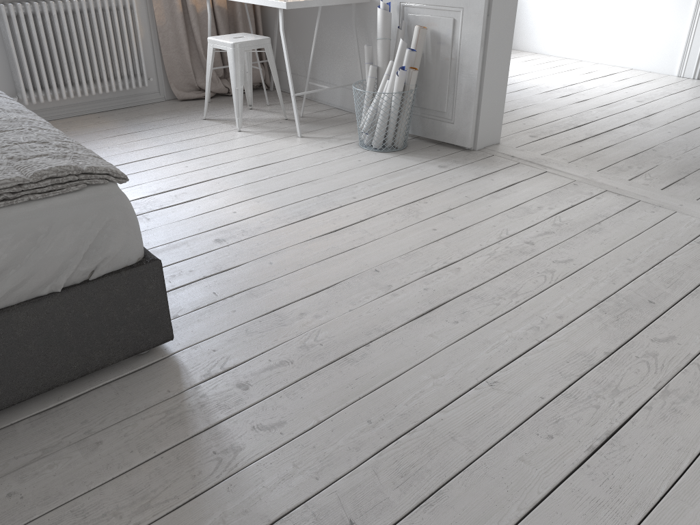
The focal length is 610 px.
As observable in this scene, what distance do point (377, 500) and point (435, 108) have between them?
8.74 ft

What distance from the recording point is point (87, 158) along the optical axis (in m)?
1.69

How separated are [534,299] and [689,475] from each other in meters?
0.80

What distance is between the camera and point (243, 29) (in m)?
4.54

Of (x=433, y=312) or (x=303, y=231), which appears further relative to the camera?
(x=303, y=231)

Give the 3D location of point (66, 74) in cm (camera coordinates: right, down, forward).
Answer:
(-184, -121, 394)

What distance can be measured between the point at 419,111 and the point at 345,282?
5.90ft

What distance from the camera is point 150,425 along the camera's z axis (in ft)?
5.17

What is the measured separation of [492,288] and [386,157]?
4.80 ft

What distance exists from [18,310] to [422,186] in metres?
2.02

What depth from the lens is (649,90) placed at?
4.92 metres

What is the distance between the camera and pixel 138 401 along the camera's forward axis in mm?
1660

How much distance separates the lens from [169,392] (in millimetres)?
1693

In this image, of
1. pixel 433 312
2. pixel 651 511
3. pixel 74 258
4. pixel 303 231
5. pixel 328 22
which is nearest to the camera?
pixel 651 511

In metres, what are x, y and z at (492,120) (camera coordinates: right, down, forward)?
(0.84, -0.82, 3.56)

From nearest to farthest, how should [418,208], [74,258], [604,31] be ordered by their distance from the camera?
[74,258] → [418,208] → [604,31]

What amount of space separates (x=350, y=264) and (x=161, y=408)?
3.14 feet

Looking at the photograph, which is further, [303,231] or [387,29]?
[387,29]

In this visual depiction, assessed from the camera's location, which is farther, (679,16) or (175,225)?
(679,16)

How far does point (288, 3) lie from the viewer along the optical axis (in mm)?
3412

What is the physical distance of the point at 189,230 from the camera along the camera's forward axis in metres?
2.60

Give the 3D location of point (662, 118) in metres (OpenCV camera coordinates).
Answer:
(2.17, -0.98, 4.20)

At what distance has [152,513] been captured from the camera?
1.34m
